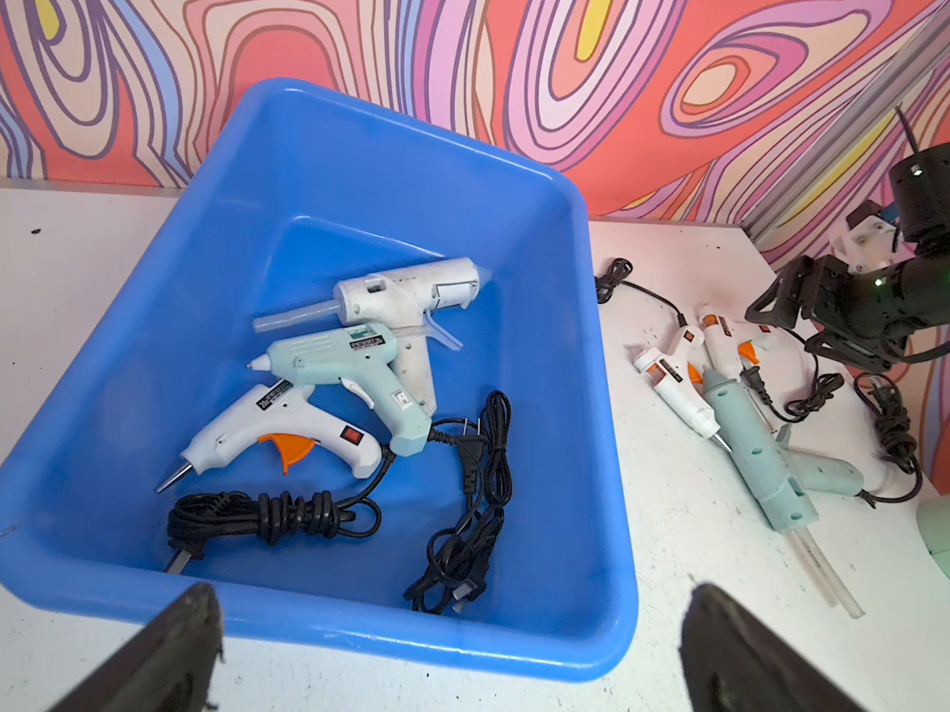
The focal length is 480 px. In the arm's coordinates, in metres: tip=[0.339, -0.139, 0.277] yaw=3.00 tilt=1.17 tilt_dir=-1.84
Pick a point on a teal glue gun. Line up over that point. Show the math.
Teal glue gun: pixel (344, 357)
Spot straight below the gripper: (325, 708)
Offset right in the image ≈ -0.024 m, ignoring height (the point only appears right of the landing spot because of the viewpoint)
Offset up in the image ≈ 0.203 m
Image right, in the arm's axes = (cos(yaw), sin(yaw)) = (cos(3.00), sin(3.00)) = (-0.990, 0.141)
Image up, in the arm's axes = (-sin(yaw), cos(yaw)) = (-0.141, -0.990)
Move = offset right · image right + offset up · image up = -0.024 · (-0.990, 0.141) + 0.203 · (-0.141, -0.990) = (-0.005, -0.204) m
New position = tip + move = (0.339, -0.139) + (-0.005, -0.204) = (0.334, -0.343) m
Length of the move = √((-0.005)² + (-0.204)²) = 0.204 m
Lined up already (within 0.02 m)? 0.204 ≥ 0.02, so no
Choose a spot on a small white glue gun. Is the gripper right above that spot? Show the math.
Small white glue gun: pixel (397, 297)
Spot straight below the gripper: (325, 708)
Offset right in the image ≈ 0.015 m
Offset up in the image ≈ 0.281 m
Image right, in the arm's axes = (cos(yaw), sin(yaw)) = (cos(3.00), sin(3.00)) = (-0.990, 0.141)
Image up, in the arm's axes = (-sin(yaw), cos(yaw)) = (-0.141, -0.990)
Move = offset right · image right + offset up · image up = 0.015 · (-0.990, 0.141) + 0.281 · (-0.141, -0.990) = (-0.054, -0.276) m
New position = tip + move = (0.339, -0.139) + (-0.054, -0.276) = (0.285, -0.415) m
Length of the move = √((-0.054)² + (-0.276)²) = 0.281 m
Lined up (within 0.02 m)? 0.281 ≥ 0.02, so no
